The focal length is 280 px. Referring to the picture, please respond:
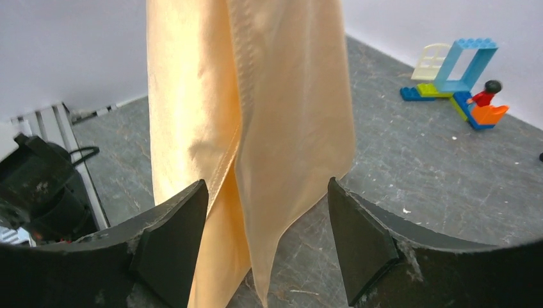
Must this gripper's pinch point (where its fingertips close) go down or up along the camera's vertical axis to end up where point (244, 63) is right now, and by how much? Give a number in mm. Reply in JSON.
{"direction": "up", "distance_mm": 66}

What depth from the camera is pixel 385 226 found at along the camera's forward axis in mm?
86

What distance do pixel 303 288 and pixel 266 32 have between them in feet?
0.958

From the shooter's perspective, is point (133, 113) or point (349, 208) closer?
point (349, 208)

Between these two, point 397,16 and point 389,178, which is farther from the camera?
point 397,16

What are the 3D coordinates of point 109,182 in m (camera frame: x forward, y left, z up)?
(0.436, 0.254, -0.044)

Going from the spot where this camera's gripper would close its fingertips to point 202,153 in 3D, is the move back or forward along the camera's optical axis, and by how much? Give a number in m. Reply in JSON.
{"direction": "forward", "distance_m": 0.029}

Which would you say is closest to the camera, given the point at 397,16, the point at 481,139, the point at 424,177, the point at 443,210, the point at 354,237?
the point at 354,237

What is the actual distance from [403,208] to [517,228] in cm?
15.2

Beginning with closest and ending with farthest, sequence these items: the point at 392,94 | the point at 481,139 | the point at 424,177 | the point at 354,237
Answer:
the point at 354,237, the point at 424,177, the point at 481,139, the point at 392,94

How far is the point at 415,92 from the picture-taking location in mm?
573

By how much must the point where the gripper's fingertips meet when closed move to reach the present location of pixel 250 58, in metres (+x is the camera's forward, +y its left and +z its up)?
(0.001, 0.009, 0.069)

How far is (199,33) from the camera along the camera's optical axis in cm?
14.9

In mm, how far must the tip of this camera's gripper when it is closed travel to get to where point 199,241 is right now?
44

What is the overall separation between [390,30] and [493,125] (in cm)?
34.8

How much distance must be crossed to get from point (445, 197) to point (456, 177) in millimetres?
50

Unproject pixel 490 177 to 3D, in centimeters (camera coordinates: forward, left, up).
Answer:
(43.9, -35.2, -3.6)

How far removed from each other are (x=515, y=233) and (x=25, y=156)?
0.601 metres

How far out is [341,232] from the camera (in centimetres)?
12.1

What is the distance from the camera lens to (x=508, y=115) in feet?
1.768

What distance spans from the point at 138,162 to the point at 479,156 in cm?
57.9

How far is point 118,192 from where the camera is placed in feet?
1.391

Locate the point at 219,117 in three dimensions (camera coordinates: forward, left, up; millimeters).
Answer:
(169, 31, 23)

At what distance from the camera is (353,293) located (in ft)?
0.346

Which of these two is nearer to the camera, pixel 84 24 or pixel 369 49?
pixel 84 24

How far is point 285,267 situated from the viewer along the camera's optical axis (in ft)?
1.135

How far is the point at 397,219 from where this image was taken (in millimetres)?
93
